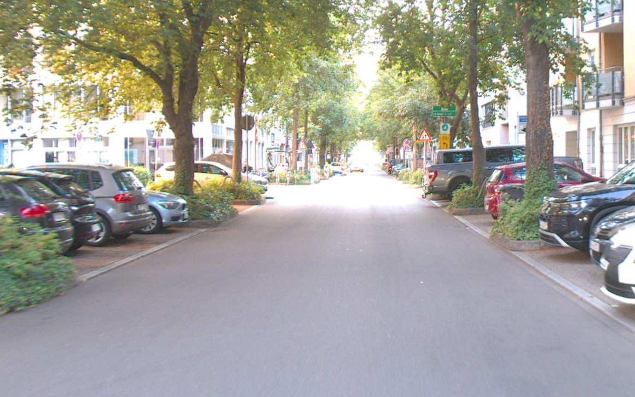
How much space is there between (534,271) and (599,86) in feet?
69.8

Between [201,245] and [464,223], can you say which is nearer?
[201,245]

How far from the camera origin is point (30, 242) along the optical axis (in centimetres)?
1158

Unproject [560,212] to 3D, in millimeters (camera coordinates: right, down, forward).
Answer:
(3754, 212, 13429)

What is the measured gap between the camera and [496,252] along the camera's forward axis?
51.1 ft

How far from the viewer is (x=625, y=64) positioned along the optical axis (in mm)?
30461

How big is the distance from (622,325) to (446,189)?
2303 cm

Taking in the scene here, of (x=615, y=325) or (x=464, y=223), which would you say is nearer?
(x=615, y=325)

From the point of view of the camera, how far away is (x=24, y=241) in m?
12.0

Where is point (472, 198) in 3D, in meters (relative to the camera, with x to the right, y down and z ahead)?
(4.71, 0.01, 26.67)

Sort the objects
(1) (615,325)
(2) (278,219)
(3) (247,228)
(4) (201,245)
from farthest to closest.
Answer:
(2) (278,219)
(3) (247,228)
(4) (201,245)
(1) (615,325)

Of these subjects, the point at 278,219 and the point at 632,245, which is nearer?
the point at 632,245

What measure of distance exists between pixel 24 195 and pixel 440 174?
2003 cm

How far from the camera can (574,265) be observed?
13.0 metres

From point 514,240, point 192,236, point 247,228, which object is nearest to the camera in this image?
point 514,240

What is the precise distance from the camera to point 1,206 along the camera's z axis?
43.4 ft

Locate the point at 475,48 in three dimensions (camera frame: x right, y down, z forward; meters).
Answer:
(4.55, -4.10, 24.97)

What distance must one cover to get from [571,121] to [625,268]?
3181 cm

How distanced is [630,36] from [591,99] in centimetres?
339

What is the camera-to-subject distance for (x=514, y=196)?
1966 cm

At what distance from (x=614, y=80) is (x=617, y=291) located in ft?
78.0

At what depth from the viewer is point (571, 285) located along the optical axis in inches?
437

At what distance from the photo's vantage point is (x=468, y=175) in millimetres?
31257
